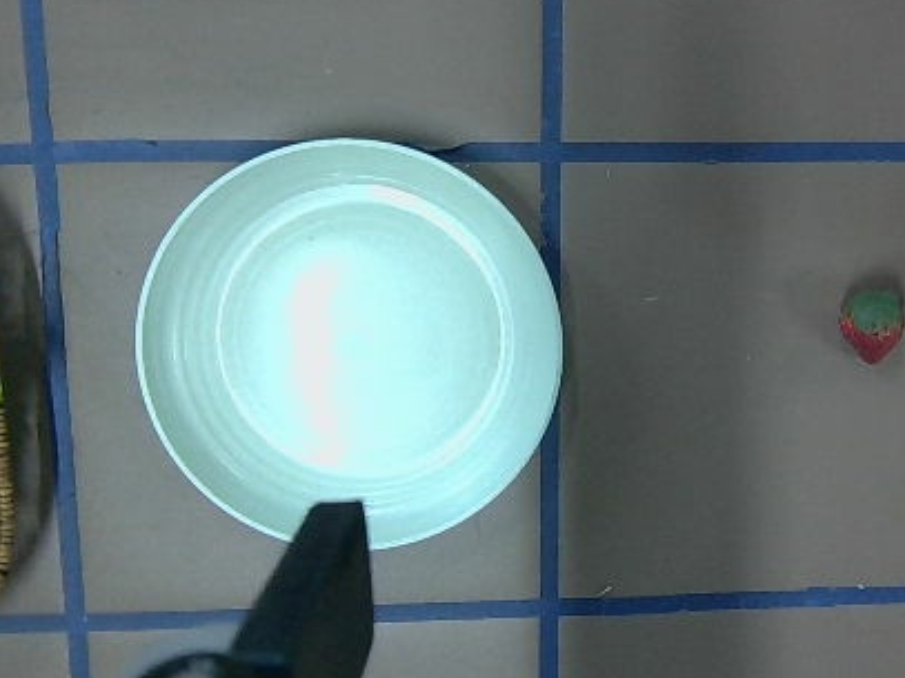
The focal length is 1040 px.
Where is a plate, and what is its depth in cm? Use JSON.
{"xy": [352, 321], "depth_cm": 50.4}
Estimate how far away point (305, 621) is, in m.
0.116
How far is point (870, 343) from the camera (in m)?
0.507
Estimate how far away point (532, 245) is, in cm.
48.4
